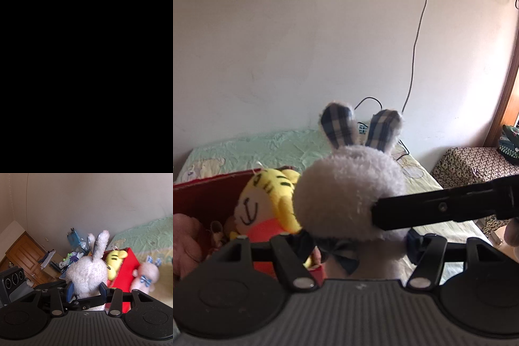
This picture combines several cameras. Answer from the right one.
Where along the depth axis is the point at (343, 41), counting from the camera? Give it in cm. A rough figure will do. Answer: The point at (343, 41) is at a depth of 58 cm.
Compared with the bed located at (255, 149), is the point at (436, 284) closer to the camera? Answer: Yes.
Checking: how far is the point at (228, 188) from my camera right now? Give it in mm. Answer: The camera is separated from the point at (228, 188) by 309 mm.
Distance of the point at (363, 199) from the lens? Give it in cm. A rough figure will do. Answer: The depth of the point at (363, 199) is 11 cm.
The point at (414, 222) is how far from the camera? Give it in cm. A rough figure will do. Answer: The camera is separated from the point at (414, 222) by 9 cm.
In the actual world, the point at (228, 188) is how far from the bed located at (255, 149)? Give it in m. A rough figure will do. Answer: The estimated distance from the bed located at (255, 149) to the point at (228, 188) is 0.33 m.
